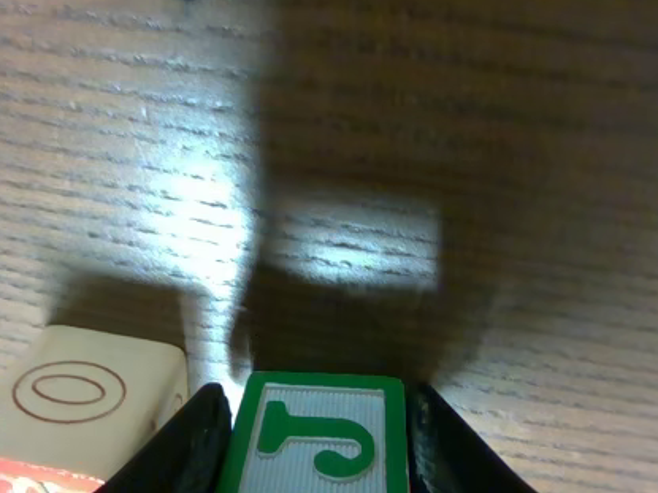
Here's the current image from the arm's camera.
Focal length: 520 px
the spot at 68,465 distance to camera:
7.4 centimetres
the spot at 503,102 depth (from camera):
7.1 centimetres
camera depth of the spot at 300,424:
8.5 centimetres
sensor-to-spot at 110,15 distance:
7.0 centimetres
the spot at 172,351 depth estimate:
9.9 centimetres
distance the spot at 271,254 to the spot at 172,351:
3.0 centimetres
the spot at 300,292 range from camera:
9.0 centimetres
depth at the spot at 271,254:
8.7 centimetres
